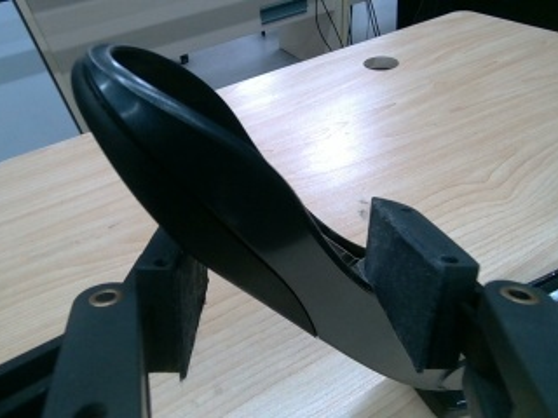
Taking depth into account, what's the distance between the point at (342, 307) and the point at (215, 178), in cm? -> roughly 5 centimetres
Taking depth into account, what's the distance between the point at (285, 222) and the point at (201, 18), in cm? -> roughly 158 centimetres
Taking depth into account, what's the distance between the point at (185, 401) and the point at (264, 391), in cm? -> roughly 5 centimetres
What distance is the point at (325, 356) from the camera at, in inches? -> roughly 10 inches
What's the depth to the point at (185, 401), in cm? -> roughly 23 centimetres
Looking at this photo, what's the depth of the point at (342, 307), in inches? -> roughly 4 inches
